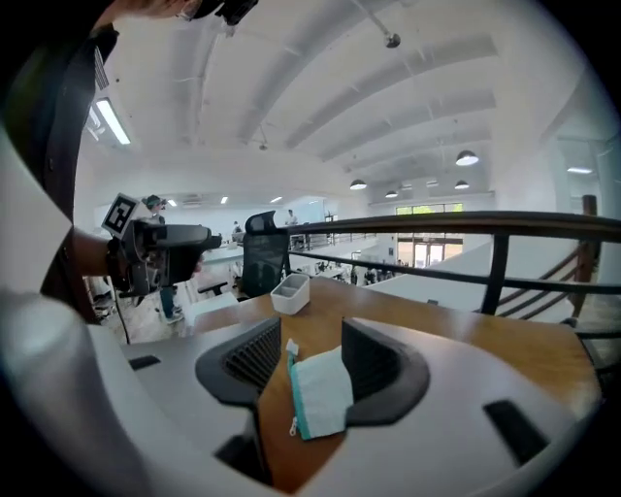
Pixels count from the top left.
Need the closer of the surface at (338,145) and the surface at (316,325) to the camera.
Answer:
surface at (316,325)
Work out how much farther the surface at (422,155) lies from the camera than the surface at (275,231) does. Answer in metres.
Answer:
2.83
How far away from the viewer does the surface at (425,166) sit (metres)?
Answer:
4.10
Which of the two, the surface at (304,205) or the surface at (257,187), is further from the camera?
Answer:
surface at (304,205)
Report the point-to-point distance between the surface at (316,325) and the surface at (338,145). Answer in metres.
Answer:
5.43
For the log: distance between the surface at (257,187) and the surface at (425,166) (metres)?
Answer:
5.94
